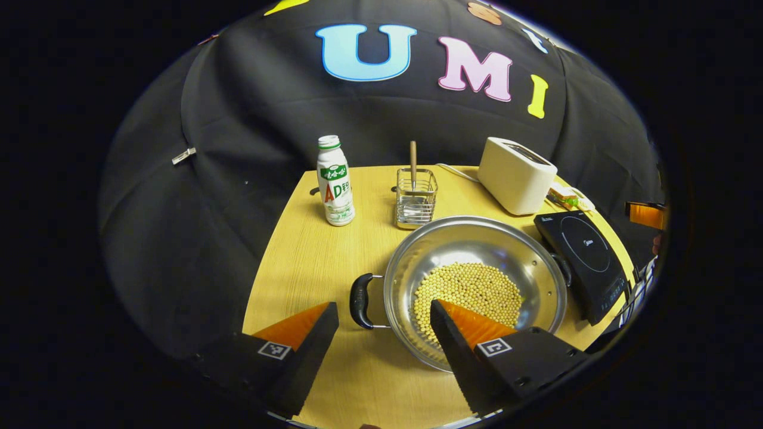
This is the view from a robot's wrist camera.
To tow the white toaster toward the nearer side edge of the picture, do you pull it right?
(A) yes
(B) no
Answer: A
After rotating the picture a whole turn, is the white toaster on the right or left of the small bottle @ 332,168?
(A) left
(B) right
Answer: B
